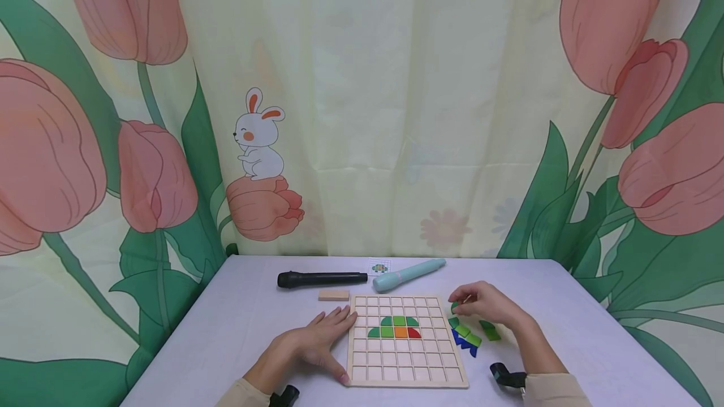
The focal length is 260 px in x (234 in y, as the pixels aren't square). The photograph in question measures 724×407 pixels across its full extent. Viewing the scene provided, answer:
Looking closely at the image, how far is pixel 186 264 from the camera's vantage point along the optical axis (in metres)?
0.672

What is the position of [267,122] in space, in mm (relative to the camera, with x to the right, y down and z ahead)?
(-218, -217, 637)

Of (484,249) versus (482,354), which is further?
(484,249)

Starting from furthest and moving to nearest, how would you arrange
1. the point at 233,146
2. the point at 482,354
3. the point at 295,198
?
the point at 295,198, the point at 233,146, the point at 482,354

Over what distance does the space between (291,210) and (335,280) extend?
0.255 m

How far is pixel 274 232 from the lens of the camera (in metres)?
0.810

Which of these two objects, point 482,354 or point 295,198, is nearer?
point 482,354

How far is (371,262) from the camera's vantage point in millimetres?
797

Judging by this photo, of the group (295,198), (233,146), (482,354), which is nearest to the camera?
(482,354)

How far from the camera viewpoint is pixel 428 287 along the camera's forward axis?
2.277 feet

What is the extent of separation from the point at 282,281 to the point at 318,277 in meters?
0.094

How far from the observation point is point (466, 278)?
0.715 meters

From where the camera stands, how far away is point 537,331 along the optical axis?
0.460 m

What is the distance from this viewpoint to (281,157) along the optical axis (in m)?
0.689

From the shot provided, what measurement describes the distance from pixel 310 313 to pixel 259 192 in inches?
14.66

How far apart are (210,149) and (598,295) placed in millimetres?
1078

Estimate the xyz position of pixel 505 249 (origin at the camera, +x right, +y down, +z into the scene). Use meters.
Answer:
(0.444, 0.152, 0.798)

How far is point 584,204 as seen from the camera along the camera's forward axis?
77.6 centimetres

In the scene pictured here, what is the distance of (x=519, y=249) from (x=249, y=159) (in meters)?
0.818

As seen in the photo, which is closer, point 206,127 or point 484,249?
point 206,127

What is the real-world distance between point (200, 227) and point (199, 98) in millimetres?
356

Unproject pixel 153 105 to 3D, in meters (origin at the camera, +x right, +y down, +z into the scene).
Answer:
(-0.433, -0.229, 0.557)

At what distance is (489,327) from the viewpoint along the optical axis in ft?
1.931
